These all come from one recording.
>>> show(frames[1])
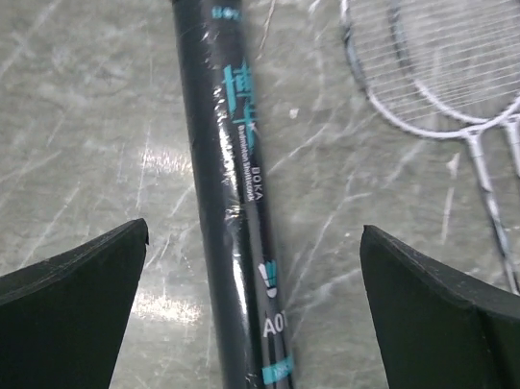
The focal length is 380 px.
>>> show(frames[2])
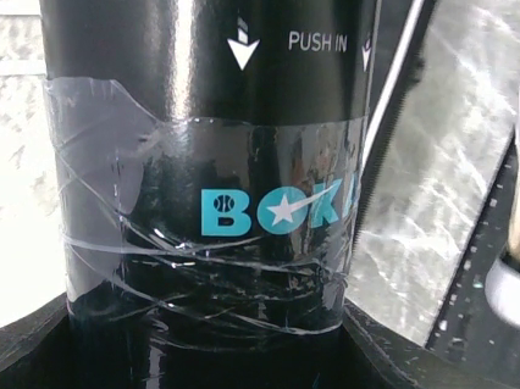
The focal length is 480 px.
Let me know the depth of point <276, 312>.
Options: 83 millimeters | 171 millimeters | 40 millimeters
83 millimeters
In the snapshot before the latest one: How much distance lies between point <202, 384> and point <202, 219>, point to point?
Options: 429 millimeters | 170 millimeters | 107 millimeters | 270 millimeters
170 millimeters
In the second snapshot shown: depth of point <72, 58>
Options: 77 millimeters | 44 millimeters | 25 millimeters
77 millimeters
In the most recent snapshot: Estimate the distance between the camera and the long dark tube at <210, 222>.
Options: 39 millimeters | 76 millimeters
76 millimeters
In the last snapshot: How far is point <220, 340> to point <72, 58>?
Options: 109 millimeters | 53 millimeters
53 millimeters
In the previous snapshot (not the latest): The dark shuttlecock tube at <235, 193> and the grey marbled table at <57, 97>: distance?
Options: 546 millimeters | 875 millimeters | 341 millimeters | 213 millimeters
213 millimeters
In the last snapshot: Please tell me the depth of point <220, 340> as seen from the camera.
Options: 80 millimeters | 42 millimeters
80 millimeters
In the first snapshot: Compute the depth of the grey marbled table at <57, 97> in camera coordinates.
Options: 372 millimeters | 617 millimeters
372 millimeters
